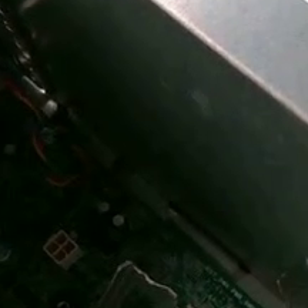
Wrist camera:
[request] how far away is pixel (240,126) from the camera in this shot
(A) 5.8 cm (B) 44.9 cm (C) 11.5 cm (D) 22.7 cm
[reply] (C) 11.5 cm
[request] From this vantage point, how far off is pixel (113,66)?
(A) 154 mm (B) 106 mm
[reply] (A) 154 mm
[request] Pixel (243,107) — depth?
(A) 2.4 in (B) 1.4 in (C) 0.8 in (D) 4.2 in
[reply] (D) 4.2 in
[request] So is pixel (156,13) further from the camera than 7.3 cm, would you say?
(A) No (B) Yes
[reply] (B) Yes
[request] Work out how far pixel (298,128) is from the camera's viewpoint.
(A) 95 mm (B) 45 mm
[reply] (A) 95 mm
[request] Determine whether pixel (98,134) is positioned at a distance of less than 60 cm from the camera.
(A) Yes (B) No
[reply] (A) Yes
